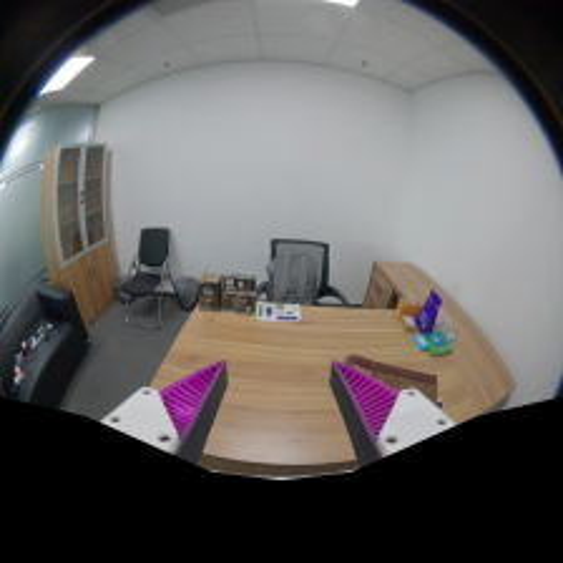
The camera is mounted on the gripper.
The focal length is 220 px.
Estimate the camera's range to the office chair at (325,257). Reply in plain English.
It's about 5.0 feet away.
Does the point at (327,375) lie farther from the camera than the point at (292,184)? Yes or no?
No.
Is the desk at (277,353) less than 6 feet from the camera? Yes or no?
Yes.
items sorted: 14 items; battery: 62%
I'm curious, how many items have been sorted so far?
14 items.
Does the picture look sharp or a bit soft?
A bit soft and low-resolution.
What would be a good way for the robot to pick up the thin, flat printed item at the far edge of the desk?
Slide it slightly over the desk's edge, then pinch it gently from above and below.
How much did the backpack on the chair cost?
Can't tell from the photo.
